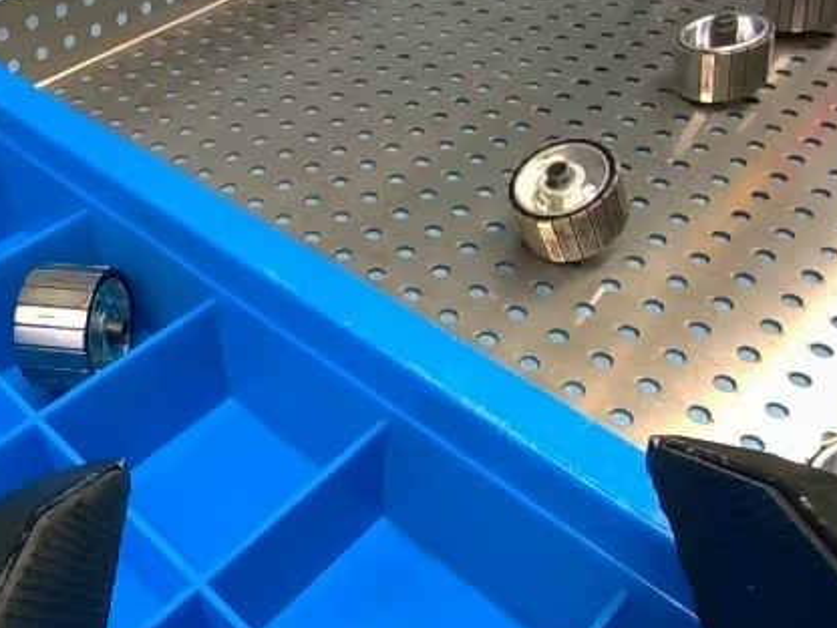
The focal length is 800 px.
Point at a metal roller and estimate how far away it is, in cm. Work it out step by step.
Position in the image: (568, 198)
Opposite edges: (515, 217), (623, 185)
Span in the image = √((623 - 515)² + (217 - 185)²) = 113 px
Physical span ≈ 3.9 cm
Distance = focal length × physical span / span in the image = 800 × 3.9 / 113 = 27.6 cm
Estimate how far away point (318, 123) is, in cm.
35.9
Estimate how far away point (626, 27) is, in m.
0.397
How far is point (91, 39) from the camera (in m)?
0.424
